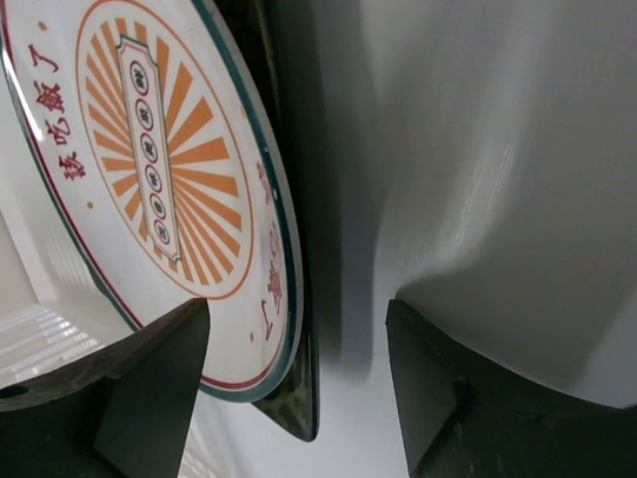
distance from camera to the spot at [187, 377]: 4.9 inches
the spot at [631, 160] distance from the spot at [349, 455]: 6.8 inches
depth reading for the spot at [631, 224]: 3.6 inches
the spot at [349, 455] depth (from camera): 8.2 inches
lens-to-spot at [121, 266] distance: 9.9 inches
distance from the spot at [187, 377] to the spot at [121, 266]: 5.8 inches
